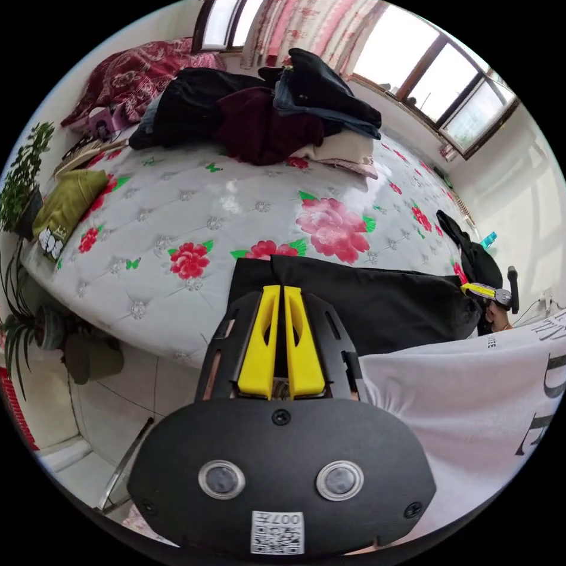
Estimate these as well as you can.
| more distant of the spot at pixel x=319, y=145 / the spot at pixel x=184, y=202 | The spot at pixel x=319, y=145. |
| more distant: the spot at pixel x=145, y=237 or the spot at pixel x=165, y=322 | The spot at pixel x=145, y=237. |
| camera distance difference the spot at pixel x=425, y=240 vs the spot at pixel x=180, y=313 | 0.301m. |
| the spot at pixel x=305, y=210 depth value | 0.460m. |
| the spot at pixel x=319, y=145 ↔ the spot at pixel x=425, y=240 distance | 0.623m. |
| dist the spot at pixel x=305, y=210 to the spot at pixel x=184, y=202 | 0.343m. |
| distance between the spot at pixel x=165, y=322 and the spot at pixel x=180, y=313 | 0.037m. |
